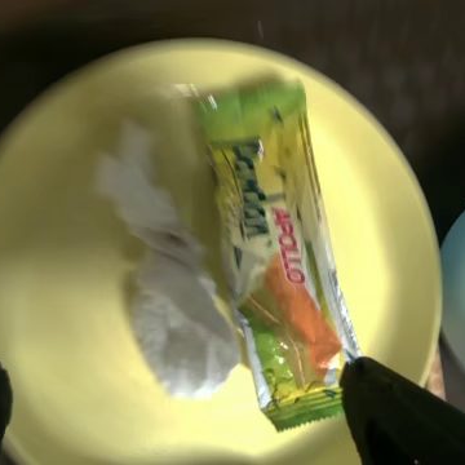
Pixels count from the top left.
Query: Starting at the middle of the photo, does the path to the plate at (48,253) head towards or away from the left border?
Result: Towards
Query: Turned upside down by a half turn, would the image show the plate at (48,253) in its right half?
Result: Yes
